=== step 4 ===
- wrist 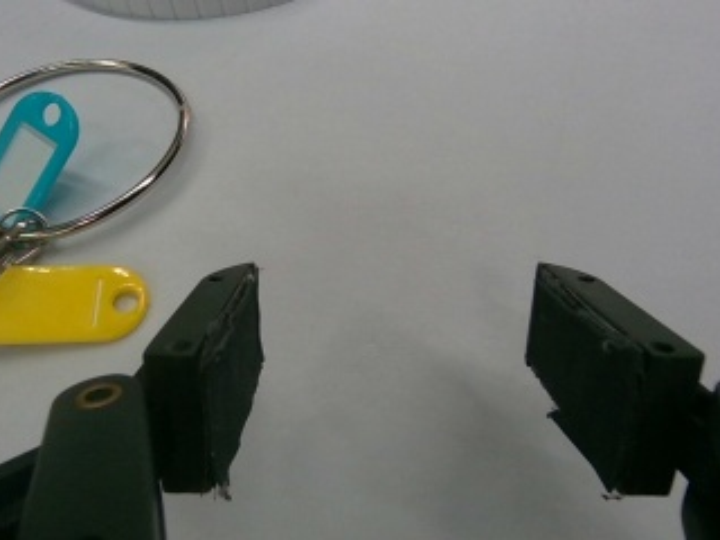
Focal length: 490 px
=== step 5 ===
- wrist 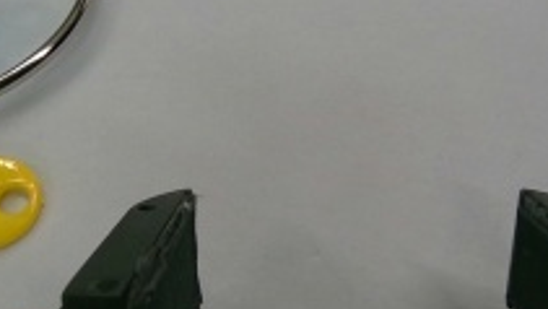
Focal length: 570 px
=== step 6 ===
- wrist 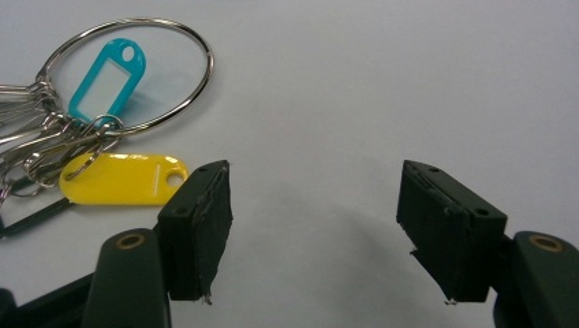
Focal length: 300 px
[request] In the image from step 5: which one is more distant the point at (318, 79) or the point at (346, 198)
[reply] the point at (318, 79)
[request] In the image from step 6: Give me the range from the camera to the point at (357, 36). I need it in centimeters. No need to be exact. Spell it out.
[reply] nineteen centimetres
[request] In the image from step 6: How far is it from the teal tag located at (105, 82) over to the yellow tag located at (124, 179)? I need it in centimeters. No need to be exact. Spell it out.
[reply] five centimetres
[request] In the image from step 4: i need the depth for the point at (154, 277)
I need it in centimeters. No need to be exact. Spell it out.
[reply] fourteen centimetres
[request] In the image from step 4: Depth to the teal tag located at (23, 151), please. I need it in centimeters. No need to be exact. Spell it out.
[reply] fourteen centimetres
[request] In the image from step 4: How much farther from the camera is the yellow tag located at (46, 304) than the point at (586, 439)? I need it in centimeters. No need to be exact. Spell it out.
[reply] five centimetres
